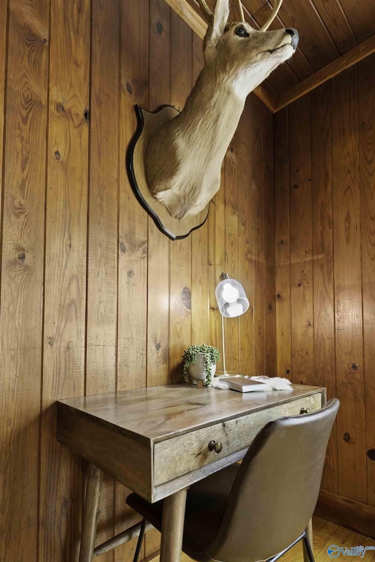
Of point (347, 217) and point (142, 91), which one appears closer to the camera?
point (142, 91)

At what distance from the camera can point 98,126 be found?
140cm

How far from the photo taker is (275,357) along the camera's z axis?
231cm

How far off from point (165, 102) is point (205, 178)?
48cm

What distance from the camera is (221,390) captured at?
1.41 m

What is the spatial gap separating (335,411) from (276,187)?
1.78m

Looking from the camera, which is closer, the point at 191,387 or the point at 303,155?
the point at 191,387

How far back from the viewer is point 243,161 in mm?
2203

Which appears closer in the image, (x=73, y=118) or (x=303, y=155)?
(x=73, y=118)

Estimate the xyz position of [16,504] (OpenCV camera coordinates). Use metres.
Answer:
(-0.53, 0.69, 1.07)

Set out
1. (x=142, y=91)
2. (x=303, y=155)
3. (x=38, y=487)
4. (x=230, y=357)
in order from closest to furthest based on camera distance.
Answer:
(x=38, y=487), (x=142, y=91), (x=230, y=357), (x=303, y=155)

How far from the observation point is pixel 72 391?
4.06ft

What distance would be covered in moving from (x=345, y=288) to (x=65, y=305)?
156 cm

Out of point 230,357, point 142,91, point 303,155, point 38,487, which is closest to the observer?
point 38,487

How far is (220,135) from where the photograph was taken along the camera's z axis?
144 cm

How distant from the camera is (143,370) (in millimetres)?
1466

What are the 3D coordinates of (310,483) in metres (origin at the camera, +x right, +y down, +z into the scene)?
(0.35, 0.58, 0.98)

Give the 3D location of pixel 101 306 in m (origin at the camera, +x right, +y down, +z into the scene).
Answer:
(-0.34, 0.10, 1.35)

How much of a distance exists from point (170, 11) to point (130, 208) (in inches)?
43.1

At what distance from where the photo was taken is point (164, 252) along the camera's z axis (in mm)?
1615

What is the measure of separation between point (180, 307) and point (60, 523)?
0.94m

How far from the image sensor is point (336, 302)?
2049mm

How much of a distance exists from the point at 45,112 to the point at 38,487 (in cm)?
129
